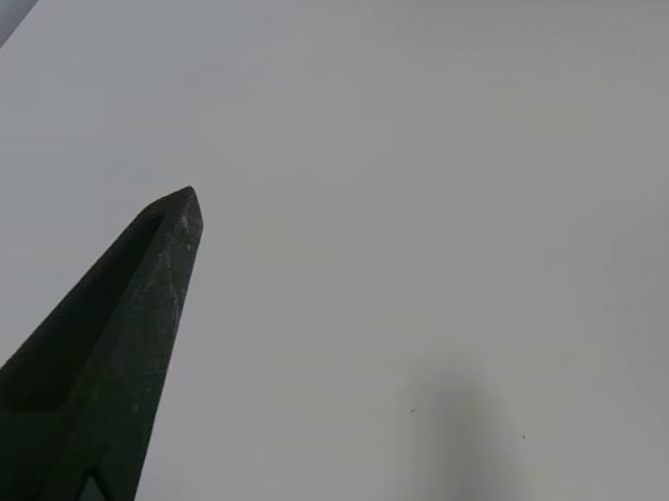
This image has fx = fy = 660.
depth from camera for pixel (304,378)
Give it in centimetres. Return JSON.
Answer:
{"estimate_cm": 21.3}
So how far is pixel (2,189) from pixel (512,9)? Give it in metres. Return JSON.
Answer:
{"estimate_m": 0.274}
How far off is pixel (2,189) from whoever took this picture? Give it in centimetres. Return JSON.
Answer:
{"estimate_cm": 30.0}
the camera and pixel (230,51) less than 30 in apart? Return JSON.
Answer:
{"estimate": true}
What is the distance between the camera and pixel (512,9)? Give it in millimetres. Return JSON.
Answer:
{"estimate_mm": 359}
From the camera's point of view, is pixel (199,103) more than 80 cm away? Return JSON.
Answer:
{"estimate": false}
